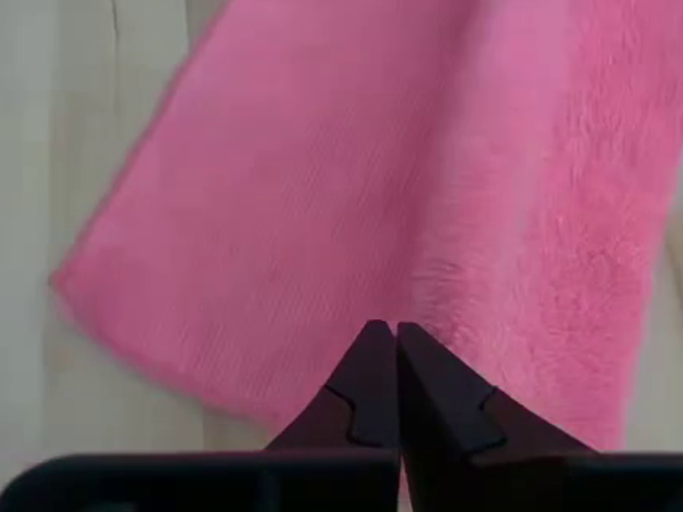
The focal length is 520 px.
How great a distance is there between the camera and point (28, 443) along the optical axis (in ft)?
0.487

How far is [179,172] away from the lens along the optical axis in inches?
6.96

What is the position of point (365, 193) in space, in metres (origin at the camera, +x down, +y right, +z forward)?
(-0.022, 0.009, 0.184)

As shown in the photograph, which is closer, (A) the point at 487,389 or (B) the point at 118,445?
(A) the point at 487,389

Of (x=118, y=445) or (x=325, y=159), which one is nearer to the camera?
(x=118, y=445)

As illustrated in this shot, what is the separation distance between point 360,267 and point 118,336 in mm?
79

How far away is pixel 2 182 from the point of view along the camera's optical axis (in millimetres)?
167

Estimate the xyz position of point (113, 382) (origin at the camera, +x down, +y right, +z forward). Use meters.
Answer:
(0.038, -0.068, 0.157)

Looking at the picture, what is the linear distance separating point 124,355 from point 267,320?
0.144 feet

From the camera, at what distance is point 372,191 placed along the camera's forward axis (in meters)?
0.184

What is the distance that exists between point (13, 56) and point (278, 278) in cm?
11.9

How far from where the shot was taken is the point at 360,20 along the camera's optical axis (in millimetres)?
204

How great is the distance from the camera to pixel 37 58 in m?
0.180

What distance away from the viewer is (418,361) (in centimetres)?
8.5

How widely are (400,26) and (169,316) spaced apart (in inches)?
5.53

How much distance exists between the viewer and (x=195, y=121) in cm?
18.3

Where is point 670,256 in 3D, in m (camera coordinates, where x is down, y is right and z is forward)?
(0.000, 0.130, 0.200)

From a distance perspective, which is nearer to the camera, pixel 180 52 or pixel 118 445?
pixel 118 445

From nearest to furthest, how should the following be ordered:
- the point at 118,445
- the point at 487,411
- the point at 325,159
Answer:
the point at 487,411 < the point at 118,445 < the point at 325,159

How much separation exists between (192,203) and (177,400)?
6.3 cm

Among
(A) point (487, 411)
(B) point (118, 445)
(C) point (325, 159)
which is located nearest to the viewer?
(A) point (487, 411)

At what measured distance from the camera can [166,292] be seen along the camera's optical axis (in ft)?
0.543

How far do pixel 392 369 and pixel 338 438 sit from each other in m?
0.022
